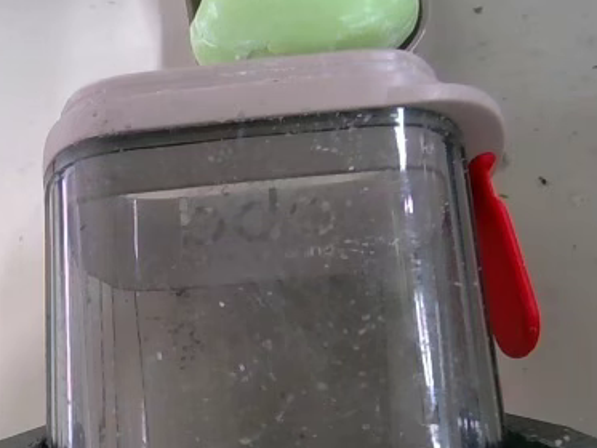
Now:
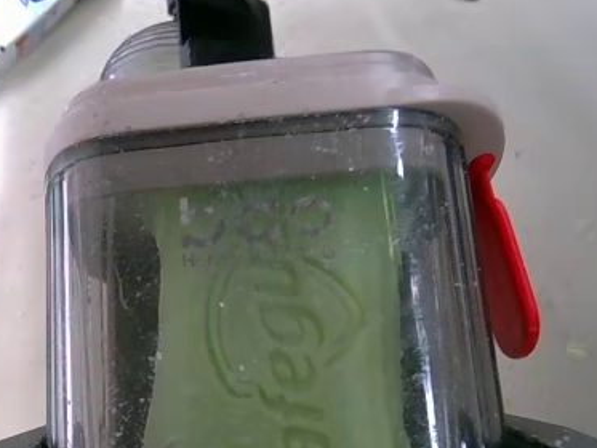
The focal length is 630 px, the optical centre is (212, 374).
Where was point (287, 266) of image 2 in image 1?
moved
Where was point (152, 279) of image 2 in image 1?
moved
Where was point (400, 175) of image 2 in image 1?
moved
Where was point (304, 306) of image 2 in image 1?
moved
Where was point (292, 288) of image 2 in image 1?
moved
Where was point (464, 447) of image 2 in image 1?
moved
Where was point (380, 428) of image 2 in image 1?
moved
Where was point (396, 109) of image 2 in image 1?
moved
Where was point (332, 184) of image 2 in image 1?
moved
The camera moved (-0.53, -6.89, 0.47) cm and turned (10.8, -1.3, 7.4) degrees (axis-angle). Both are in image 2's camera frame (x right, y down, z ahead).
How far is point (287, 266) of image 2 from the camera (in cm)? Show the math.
Same point in image 1: it moved, so can't triangulate
Estimated depth ≈ 8.4 cm
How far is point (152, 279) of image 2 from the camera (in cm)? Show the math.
Same point in image 1: it moved, so can't triangulate
Estimated depth ≈ 8.7 cm
